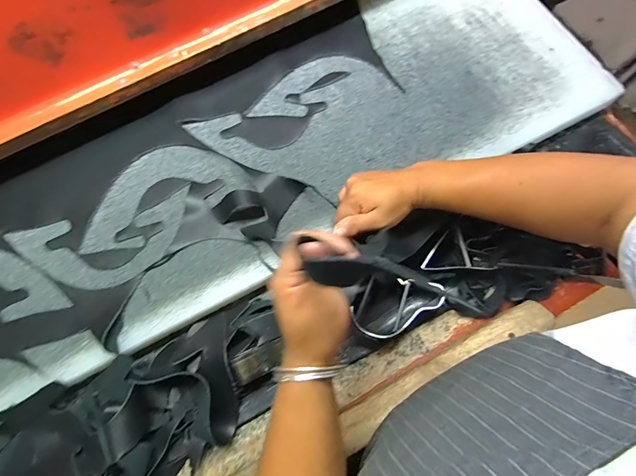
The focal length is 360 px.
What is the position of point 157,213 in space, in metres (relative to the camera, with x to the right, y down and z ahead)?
(-0.226, -0.034, 0.506)

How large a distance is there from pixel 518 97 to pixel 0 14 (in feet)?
2.145

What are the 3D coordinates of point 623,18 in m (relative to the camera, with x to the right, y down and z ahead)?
(1.272, -0.916, 1.501)

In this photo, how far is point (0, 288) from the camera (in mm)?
486

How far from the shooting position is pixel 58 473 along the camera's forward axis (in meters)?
0.432

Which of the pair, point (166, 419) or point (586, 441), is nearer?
point (586, 441)

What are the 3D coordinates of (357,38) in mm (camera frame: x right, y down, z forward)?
(64, -324, 584)

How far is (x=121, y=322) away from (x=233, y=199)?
0.698ft

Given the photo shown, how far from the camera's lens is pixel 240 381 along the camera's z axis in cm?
44.1

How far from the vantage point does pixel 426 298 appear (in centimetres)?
48.0

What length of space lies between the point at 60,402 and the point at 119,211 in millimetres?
256

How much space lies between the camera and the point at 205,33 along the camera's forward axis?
19.82 inches

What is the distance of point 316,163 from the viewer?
0.524 meters

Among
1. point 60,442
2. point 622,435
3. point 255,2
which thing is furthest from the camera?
point 255,2

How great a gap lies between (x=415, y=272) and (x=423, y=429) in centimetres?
24.3

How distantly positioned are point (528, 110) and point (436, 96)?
0.134 meters

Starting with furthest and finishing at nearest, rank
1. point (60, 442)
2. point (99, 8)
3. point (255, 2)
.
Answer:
point (255, 2)
point (60, 442)
point (99, 8)

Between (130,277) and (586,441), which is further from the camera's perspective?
(130,277)

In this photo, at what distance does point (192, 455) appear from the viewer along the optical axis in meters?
0.425

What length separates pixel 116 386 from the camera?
1.590 feet

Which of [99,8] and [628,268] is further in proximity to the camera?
[99,8]

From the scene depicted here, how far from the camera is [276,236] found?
0.486 m

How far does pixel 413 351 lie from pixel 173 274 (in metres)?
0.329
